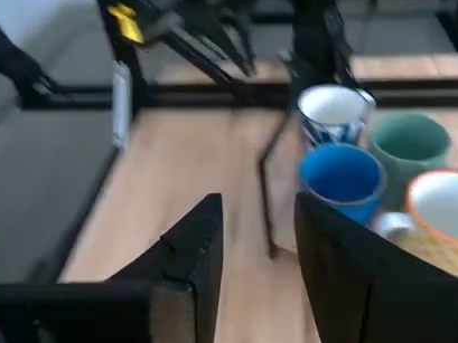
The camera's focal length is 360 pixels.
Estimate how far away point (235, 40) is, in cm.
32.9
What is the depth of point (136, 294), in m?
0.035
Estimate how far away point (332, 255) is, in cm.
7.6
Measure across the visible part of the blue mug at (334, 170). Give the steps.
Physical size ≈ 9.0 cm
Endpoints: (308, 154), (382, 200)
Size in the image = √((382 − 308)² + (200 − 154)²) = 87 px
